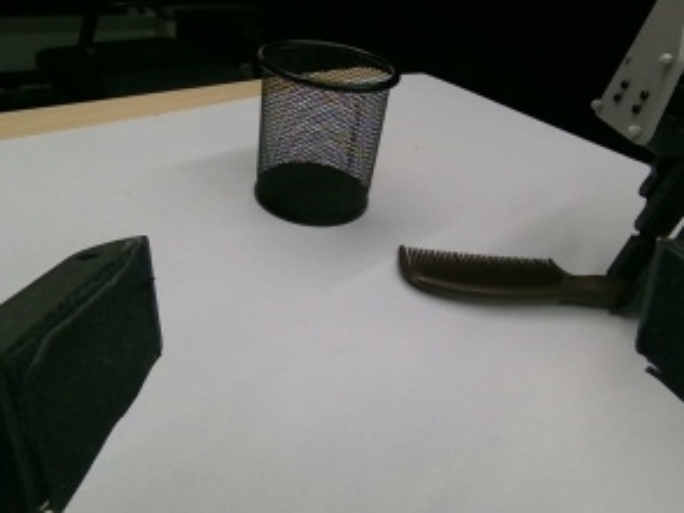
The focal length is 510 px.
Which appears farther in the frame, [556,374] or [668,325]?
[556,374]

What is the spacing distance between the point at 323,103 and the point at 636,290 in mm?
224

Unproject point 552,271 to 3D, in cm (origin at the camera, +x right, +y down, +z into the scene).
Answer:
(13.6, 1.0, 32.1)

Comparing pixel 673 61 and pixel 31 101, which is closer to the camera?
pixel 673 61

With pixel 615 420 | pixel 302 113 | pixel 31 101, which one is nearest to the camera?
pixel 615 420

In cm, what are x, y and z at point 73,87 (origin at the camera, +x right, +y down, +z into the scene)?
(-55.9, -35.4, 108.0)

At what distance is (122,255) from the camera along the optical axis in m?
0.08

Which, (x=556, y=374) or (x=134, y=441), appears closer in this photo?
(x=134, y=441)

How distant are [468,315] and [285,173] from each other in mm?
145

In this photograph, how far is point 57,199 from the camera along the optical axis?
1.082 ft

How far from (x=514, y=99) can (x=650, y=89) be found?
1.16 meters

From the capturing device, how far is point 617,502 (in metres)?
0.21

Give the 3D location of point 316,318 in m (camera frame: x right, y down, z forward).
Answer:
(-0.013, 0.033, 0.275)

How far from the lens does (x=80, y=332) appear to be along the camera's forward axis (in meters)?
0.07

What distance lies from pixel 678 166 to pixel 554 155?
25.0 cm

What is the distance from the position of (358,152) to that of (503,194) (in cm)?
16.6

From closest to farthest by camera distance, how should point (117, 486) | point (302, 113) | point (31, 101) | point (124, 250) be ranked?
point (124, 250) → point (117, 486) → point (302, 113) → point (31, 101)

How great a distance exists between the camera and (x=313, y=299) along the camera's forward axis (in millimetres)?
286

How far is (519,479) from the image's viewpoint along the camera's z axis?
21.1 centimetres

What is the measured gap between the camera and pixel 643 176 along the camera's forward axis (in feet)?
1.69

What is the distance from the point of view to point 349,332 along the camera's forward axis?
0.27 m

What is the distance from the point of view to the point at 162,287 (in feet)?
0.91

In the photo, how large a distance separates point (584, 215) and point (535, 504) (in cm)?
28.7
